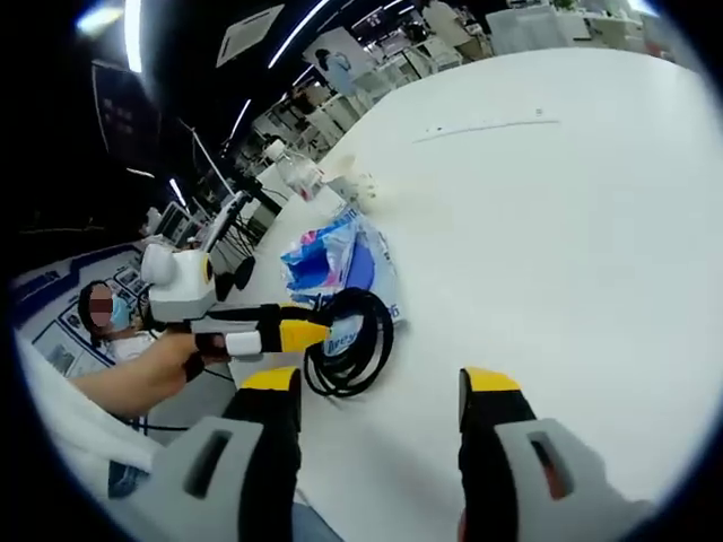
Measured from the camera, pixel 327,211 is 39.6 centimetres away.
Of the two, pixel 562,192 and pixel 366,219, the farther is pixel 366,219.
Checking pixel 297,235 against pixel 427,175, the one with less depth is pixel 427,175.
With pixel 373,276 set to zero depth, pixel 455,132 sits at 8.9 centimetres.
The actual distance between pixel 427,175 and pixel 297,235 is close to 31.0 centimetres.
